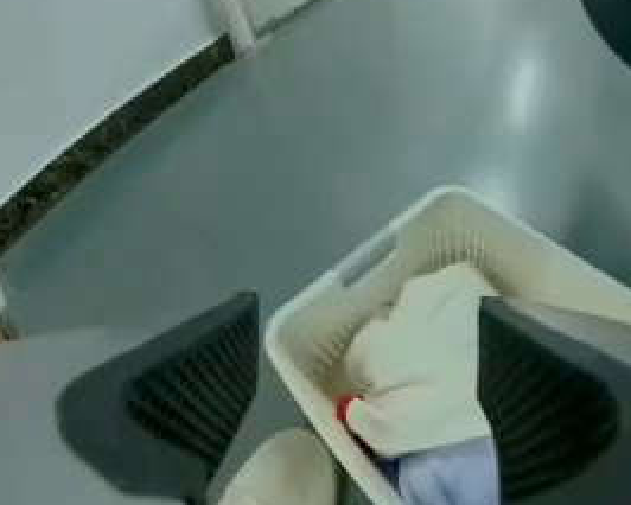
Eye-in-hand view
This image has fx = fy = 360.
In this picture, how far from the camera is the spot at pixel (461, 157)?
Maybe 58.1 centimetres.

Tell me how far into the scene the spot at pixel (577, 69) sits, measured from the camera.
Roughly 61.3 centimetres.

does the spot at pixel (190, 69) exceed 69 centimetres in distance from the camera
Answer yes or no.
Yes

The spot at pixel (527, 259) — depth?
The camera is 32.7 centimetres from the spot at pixel (527, 259).

